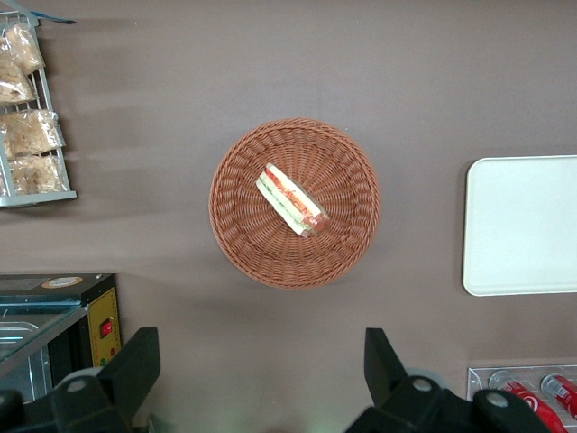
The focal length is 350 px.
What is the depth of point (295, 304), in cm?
65.3
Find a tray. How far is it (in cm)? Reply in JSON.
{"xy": [519, 252], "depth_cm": 64.1}
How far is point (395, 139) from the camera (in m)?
0.610
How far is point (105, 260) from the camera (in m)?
0.636
